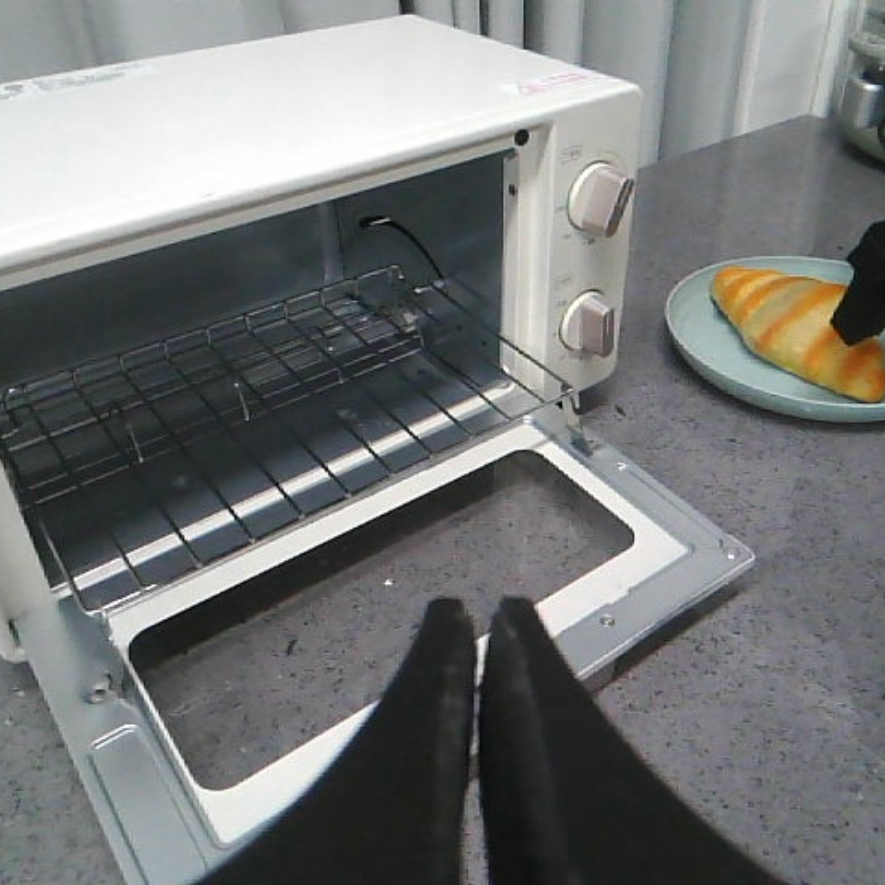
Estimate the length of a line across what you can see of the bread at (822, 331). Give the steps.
Actual span ≈ 12.8 cm
Edge pixels: (713, 289), (883, 355)
Span in pixels = √((883 - 713)² + (355 - 289)²) = 182 px
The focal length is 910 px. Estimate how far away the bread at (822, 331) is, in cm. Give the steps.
Distance = focal length · actual span / span in pixels = 910 · 12.8 / 182 = 64.0 cm
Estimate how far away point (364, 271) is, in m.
0.572
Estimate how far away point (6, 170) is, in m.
0.354
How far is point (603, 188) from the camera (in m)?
0.450
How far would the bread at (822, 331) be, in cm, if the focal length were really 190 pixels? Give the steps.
Distance = focal length · actual span / span in pixels = 190 · 12.8 / 182 = 13.4 cm
